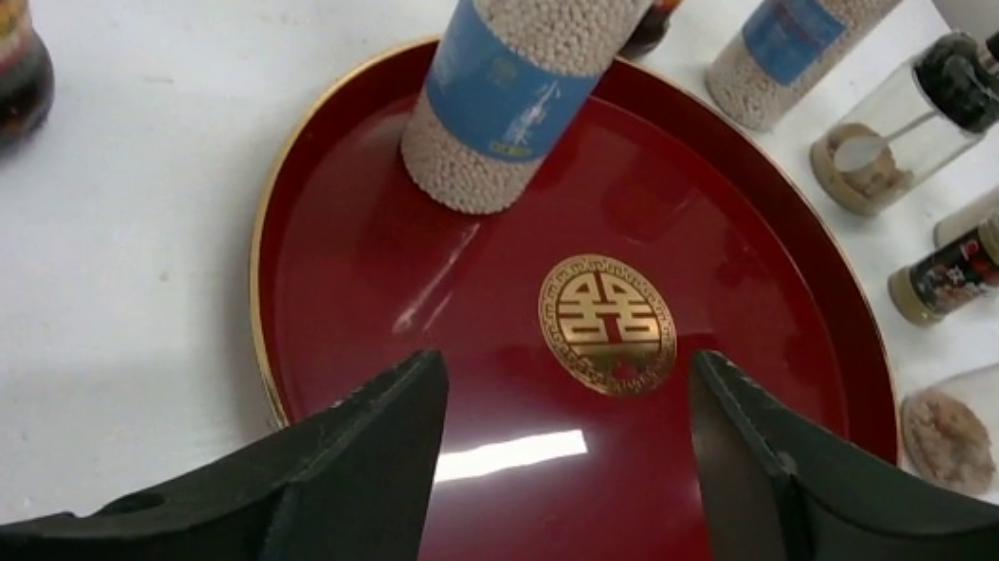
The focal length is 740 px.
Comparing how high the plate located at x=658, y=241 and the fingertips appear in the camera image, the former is higher.
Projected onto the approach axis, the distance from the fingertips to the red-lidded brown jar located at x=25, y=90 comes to 11.4 centimetres.
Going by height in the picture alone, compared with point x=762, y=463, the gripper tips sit higher.
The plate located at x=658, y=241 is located 23.0 centimetres from the end effector's fingertips.
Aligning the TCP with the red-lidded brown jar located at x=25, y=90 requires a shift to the left.
